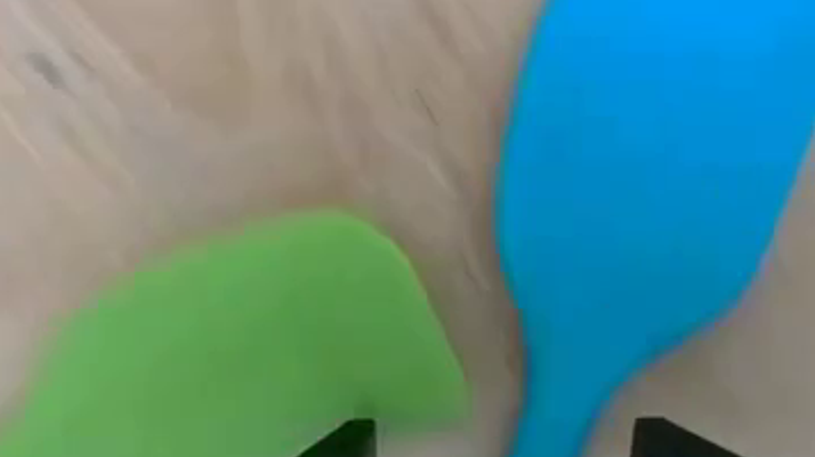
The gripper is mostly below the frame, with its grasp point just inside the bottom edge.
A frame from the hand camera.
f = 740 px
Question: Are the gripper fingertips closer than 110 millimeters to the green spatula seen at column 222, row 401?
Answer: Yep

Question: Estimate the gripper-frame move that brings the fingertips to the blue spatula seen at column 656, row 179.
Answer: 20 millimeters right, then 38 millimeters up, then 6 millimeters forward

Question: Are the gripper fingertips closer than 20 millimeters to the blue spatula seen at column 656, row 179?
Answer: Nope

